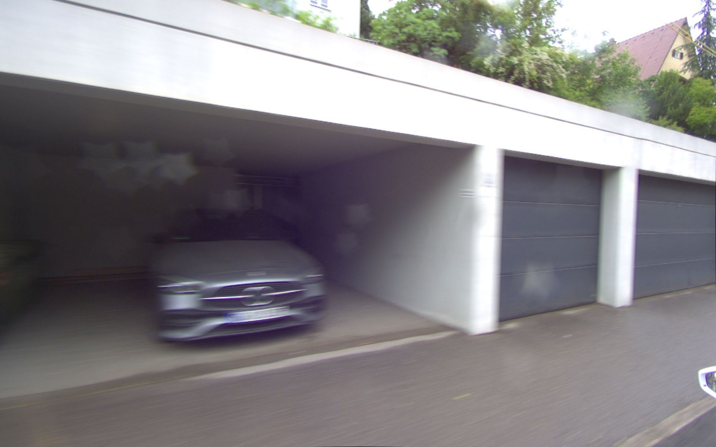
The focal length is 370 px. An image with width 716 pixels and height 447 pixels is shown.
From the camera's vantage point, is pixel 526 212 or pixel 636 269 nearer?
pixel 526 212

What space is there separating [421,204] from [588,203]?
320 cm

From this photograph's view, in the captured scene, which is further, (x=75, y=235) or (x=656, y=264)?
(x=656, y=264)

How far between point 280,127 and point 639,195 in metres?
6.87

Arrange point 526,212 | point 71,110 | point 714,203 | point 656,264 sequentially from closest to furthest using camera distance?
point 71,110 < point 526,212 < point 656,264 < point 714,203

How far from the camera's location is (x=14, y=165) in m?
6.17

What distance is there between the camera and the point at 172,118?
431cm

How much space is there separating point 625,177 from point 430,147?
3732mm

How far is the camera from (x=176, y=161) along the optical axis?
7708mm

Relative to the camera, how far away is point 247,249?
4.12 metres

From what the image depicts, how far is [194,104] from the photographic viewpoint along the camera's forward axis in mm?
2993

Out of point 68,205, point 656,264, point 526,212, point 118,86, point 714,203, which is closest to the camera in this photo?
point 118,86

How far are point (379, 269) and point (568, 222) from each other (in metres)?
3.15

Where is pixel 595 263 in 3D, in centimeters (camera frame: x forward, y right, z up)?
(635, 406, -63)

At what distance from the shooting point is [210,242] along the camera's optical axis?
4.28 metres

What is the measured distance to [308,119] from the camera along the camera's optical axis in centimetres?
343

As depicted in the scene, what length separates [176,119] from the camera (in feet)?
14.5

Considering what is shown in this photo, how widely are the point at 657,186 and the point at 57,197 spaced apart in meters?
11.7

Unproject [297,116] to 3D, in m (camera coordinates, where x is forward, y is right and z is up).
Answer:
(3.35, -0.57, 0.96)

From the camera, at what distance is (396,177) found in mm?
5728

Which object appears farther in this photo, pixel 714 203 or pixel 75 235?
pixel 714 203

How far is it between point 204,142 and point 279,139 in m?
1.27

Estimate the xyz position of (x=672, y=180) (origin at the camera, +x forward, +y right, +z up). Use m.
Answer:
(7.94, 6.75, 0.95)
